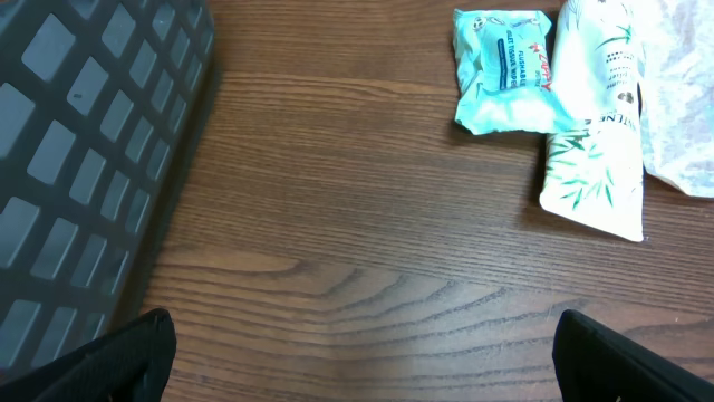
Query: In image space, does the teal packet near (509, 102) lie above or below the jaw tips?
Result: The teal packet near (509, 102) appears above the jaw tips in the photo.
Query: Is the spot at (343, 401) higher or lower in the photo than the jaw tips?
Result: In the photo, the spot at (343, 401) appears lower than the jaw tips.
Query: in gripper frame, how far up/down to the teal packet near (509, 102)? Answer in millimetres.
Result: You'd move 24 mm up.
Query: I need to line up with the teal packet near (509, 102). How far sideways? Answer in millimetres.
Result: Roughly 104 mm right.
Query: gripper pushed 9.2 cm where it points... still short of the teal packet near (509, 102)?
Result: yes
